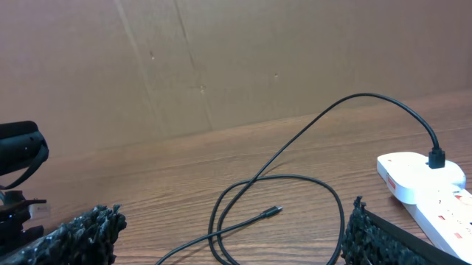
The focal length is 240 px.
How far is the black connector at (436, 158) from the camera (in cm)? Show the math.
Actual span: about 2.3 cm
Edge pixels: (436, 148), (436, 168)
Apparent span = 168 - 148 = 20 px
Depth = focal length * actual span / apparent span = 240 * 2.3 / 20 = 27.6 cm
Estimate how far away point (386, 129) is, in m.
0.463
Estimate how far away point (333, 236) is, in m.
0.286
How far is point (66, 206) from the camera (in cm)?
48.8
